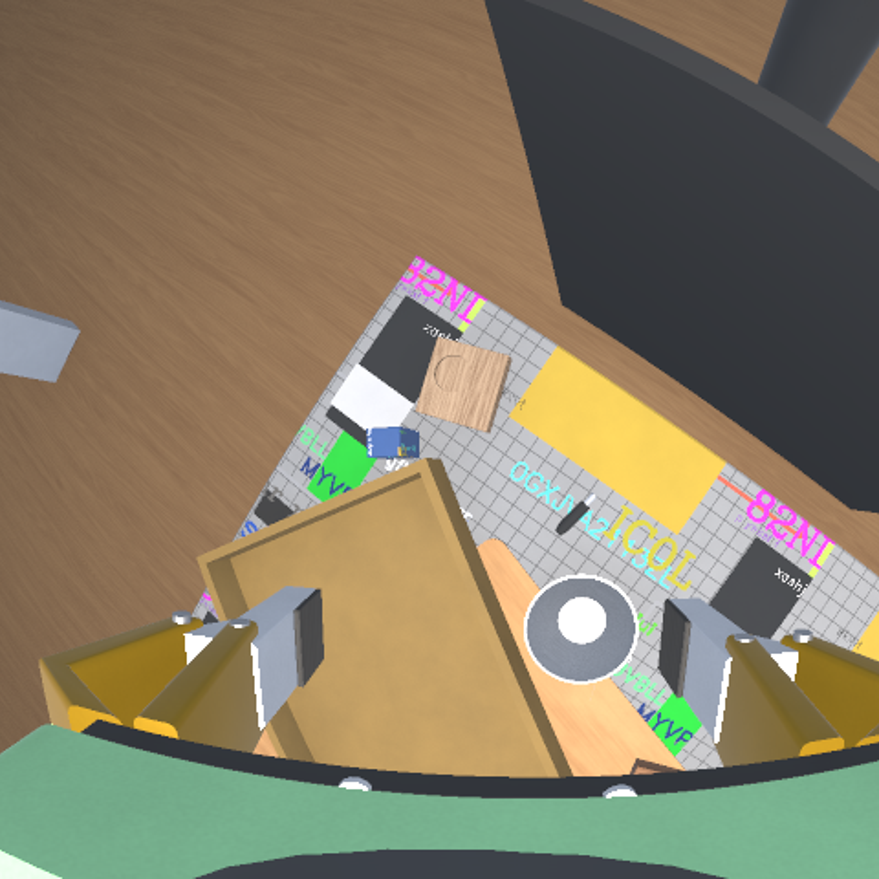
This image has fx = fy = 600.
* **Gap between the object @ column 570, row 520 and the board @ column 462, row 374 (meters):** 0.093
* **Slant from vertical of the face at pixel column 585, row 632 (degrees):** 88
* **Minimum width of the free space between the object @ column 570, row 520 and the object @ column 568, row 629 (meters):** 0.040
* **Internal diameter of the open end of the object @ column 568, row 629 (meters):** 0.085
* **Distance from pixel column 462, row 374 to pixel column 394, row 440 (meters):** 0.082
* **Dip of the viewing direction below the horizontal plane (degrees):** 75
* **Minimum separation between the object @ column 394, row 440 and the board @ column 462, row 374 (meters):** 0.015
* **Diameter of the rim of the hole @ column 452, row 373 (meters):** 0.032
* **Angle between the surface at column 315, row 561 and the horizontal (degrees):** 0
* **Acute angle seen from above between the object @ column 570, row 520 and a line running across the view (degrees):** 46
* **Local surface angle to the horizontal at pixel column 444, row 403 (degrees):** 0
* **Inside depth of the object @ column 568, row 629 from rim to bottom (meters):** 0.032
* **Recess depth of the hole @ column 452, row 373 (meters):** 0.004
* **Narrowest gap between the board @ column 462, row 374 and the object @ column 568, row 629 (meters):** 0.131
